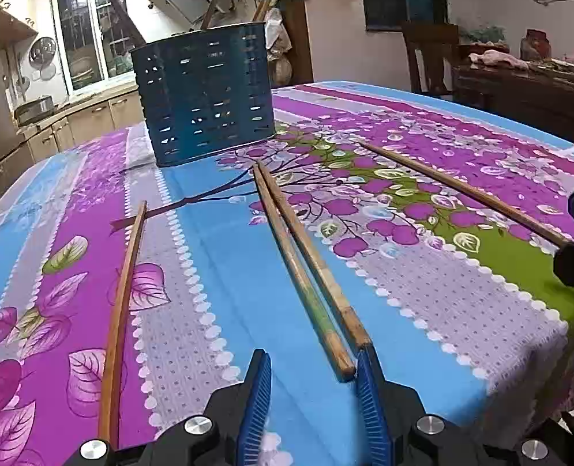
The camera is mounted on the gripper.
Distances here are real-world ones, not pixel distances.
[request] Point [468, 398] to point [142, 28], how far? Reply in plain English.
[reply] Roughly 380.5 centimeters in a straight line.
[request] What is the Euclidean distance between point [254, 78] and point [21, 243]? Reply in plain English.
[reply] Estimated: 30.1 centimeters.
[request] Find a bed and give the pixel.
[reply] I can't find the bed in this picture.
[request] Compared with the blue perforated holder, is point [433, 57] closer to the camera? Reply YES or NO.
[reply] NO
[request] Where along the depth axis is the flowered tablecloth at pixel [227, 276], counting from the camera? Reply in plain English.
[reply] The depth is 19.0 centimeters.
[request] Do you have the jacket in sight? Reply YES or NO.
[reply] NO
